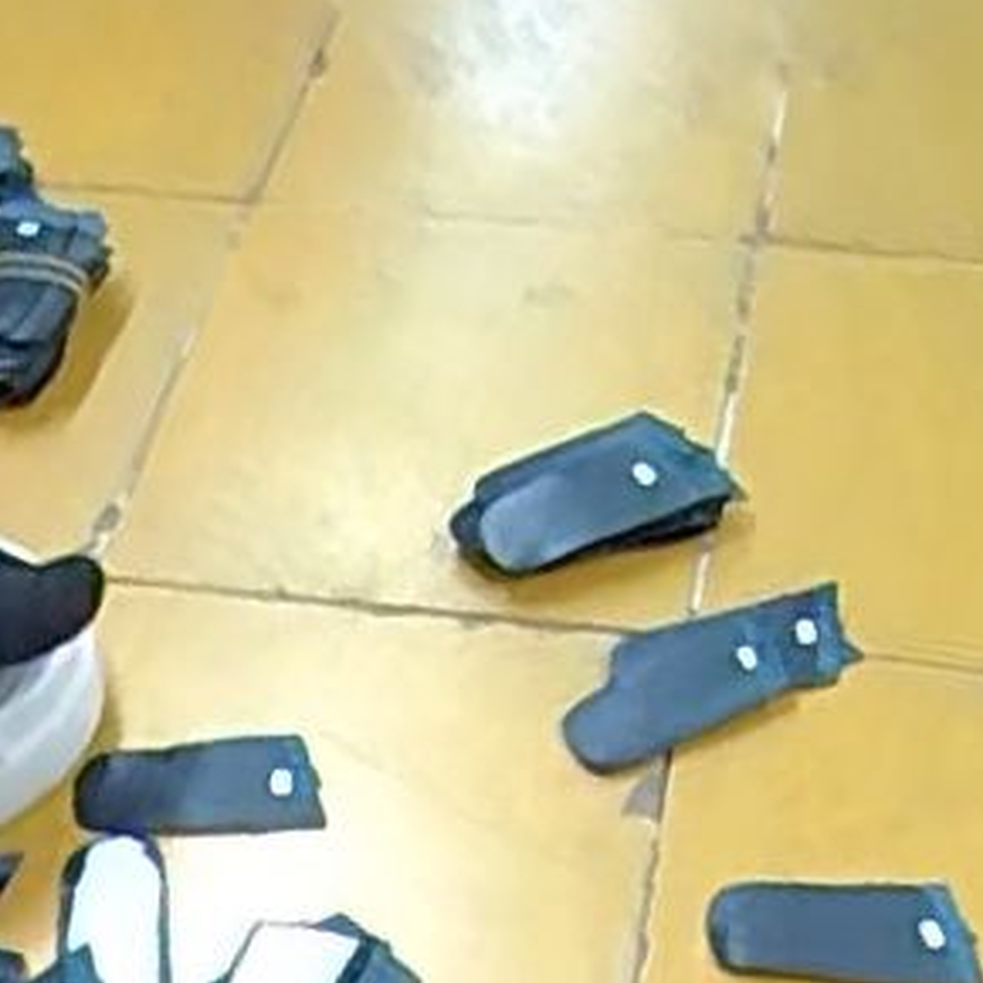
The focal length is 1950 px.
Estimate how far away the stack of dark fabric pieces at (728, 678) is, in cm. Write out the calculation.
Edges: (562, 729), (842, 620)
Physical size ~ 9.3 cm
Apparent size = sqrt((842 - 562)**2 + (729 - 620)**2) = 300 px
Depth = focal length * physical size / apparent size = 1950 * 9.3 / 300 = 60.5 cm
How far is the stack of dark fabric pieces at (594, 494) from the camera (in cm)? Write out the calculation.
Edges: (455, 545), (718, 458)
Physical size ~ 9.2 cm
Apparent size = sqrt((718 - 455)**2 + (545 - 458)**2) = 277 px
Depth = focal length * physical size / apparent size = 1950 * 9.2 / 277 = 64.8 cm
